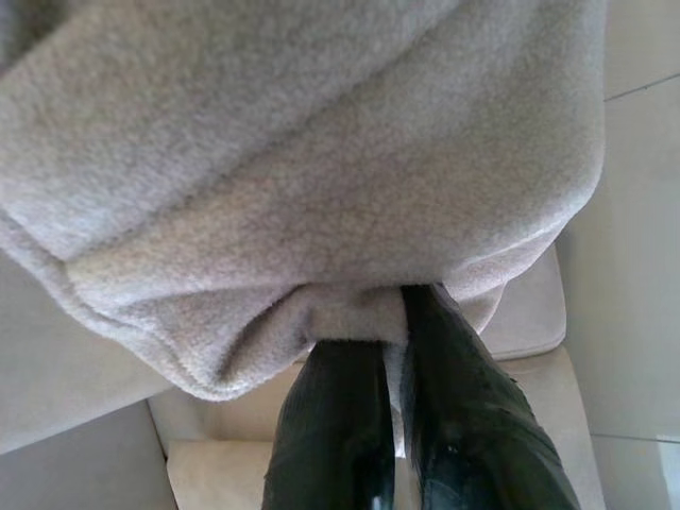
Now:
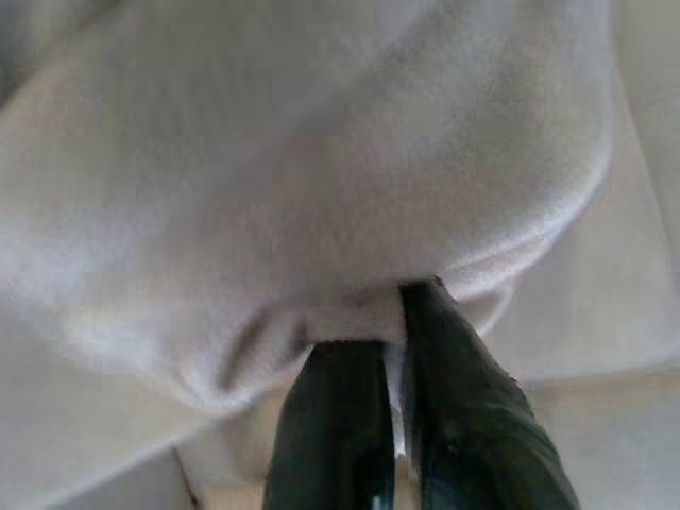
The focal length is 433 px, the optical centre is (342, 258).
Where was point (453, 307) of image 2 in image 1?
on the gripper
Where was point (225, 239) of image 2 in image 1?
out of view
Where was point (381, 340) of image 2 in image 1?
on the gripper
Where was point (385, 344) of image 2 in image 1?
on the gripper
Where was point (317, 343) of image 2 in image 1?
on the gripper
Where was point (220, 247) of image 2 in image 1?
out of view
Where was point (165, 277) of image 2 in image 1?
out of view
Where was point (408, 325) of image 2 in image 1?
on the gripper
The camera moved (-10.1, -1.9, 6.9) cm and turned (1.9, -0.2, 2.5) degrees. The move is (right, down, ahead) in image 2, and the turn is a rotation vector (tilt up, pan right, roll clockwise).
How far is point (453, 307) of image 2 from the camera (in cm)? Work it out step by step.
Match in image 1: it moves with the camera, so can't triangulate
Depth by eye ≈ 6.8 cm
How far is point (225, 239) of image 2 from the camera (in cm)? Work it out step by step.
Match in image 1: out of view, so can't triangulate
Depth by eye ≈ 6.5 cm
